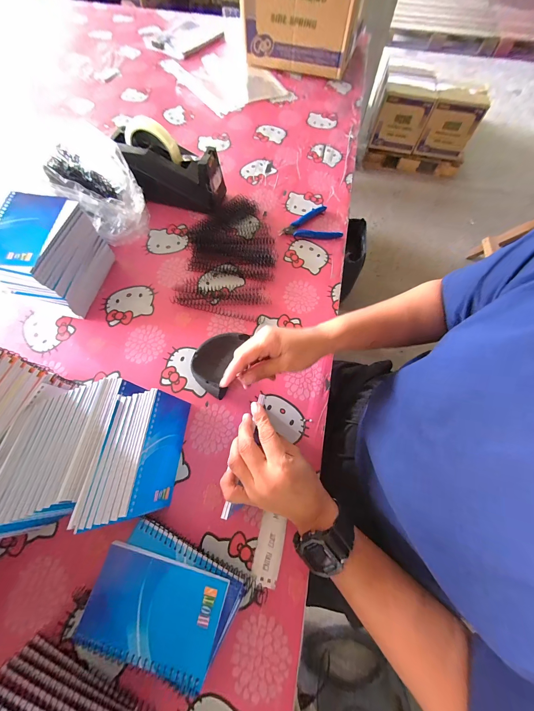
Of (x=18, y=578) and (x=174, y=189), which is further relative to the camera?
(x=174, y=189)

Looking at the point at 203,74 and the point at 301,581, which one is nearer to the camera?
the point at 301,581

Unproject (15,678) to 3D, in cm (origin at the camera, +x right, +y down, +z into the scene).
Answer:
(-22.9, 29.4, 23.0)

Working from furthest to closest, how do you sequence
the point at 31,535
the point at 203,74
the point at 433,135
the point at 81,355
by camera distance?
the point at 433,135 > the point at 203,74 > the point at 81,355 > the point at 31,535

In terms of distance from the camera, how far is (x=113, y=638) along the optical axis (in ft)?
0.799

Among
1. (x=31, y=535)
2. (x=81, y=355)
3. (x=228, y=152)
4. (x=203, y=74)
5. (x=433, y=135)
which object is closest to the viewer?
(x=31, y=535)

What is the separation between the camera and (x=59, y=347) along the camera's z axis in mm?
403

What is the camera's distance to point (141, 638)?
24.5 cm

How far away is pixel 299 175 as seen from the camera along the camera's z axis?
57.4 centimetres

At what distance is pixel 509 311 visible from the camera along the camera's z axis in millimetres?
204

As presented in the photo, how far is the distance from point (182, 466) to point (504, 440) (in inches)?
13.27

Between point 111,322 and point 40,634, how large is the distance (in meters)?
0.384

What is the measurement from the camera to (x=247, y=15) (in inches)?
27.62

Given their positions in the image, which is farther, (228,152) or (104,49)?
(104,49)

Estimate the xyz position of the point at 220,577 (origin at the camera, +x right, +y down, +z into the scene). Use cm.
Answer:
(-4.9, 23.5, 26.8)

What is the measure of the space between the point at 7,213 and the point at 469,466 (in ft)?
1.985

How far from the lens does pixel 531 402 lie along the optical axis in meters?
0.170

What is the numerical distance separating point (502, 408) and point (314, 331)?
182 mm

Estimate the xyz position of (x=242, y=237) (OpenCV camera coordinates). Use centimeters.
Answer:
(-4.8, -22.9, 48.9)

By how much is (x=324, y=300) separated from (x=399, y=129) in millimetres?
1934

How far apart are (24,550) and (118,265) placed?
1.412ft

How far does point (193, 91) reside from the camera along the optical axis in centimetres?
70.0

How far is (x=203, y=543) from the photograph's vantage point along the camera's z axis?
12.18 inches
